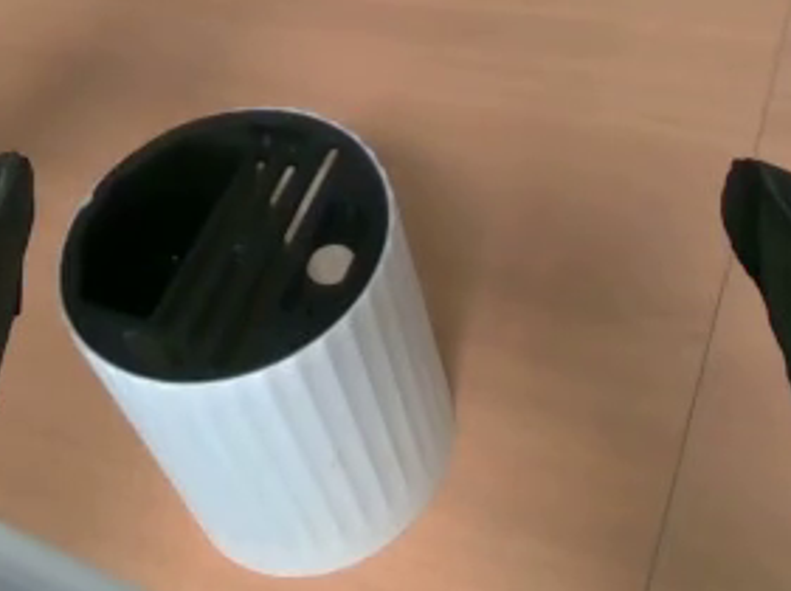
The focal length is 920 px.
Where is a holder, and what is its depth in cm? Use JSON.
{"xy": [277, 403], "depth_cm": 36.7}
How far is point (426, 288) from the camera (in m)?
0.603
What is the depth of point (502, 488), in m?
0.504
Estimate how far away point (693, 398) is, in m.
0.514
